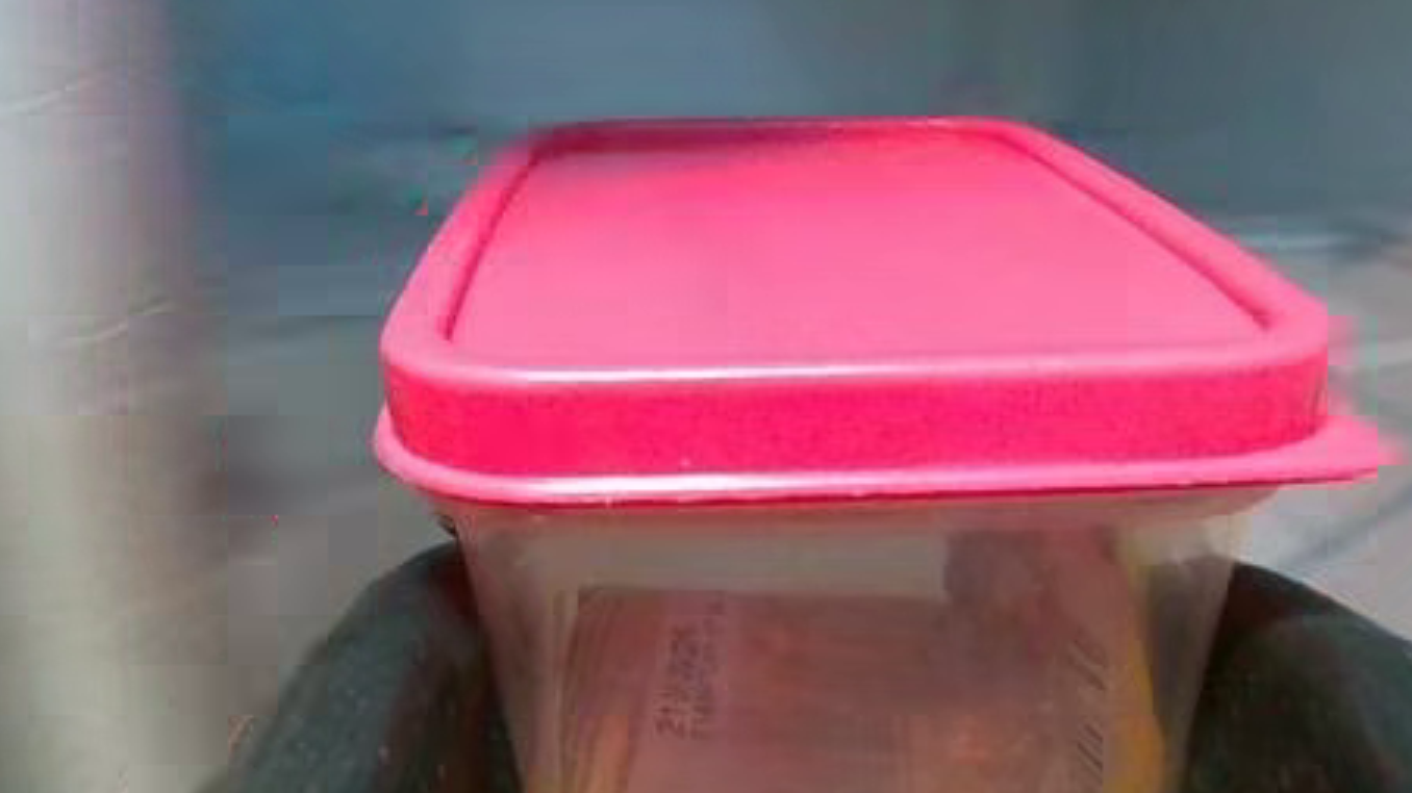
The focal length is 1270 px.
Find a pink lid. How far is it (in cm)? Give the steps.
Position in the image: (660, 310)
Opposite edges: (391, 319), (1303, 296)
Span in pixels = √((1303 − 391)² + (319 − 296)²) = 912 px
Real span ≈ 6.0 cm
Distance = focal length × real span ÷ span in pixels = 1270 × 6.0 ÷ 912 = 8.4 cm
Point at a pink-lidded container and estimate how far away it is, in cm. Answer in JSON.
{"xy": [848, 448], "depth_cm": 7.3}
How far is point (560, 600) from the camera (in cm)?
8.4
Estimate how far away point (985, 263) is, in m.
0.100
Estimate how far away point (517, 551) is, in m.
0.082
